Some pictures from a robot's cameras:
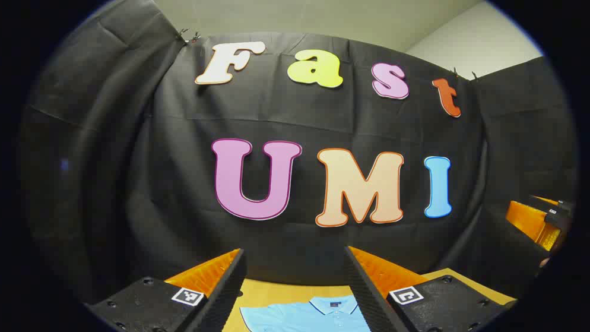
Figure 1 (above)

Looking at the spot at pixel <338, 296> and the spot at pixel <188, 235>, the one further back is the spot at pixel <188, 235>.
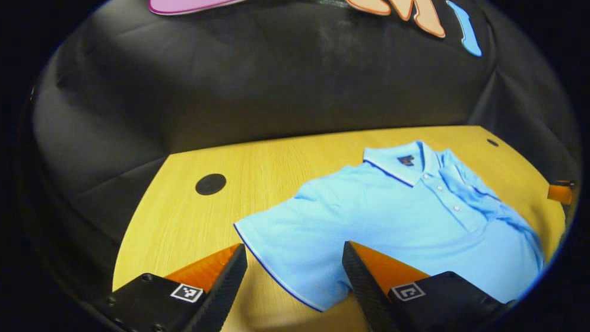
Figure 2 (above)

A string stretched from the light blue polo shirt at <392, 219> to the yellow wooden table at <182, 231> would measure 26.4 cm.
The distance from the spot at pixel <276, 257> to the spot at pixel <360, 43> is 41.1 cm.
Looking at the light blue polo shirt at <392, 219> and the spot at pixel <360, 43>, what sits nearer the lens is the light blue polo shirt at <392, 219>.
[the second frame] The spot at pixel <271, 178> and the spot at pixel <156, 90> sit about 28.1 cm from each other.
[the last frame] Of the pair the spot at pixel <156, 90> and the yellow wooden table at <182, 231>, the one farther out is the spot at pixel <156, 90>.
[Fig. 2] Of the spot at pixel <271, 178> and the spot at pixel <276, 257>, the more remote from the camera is the spot at pixel <271, 178>.
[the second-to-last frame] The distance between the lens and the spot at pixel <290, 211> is 61.6 cm.
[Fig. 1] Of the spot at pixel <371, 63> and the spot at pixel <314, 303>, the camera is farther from the spot at pixel <371, 63>.
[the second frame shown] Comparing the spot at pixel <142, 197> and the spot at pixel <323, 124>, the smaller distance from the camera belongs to the spot at pixel <142, 197>.
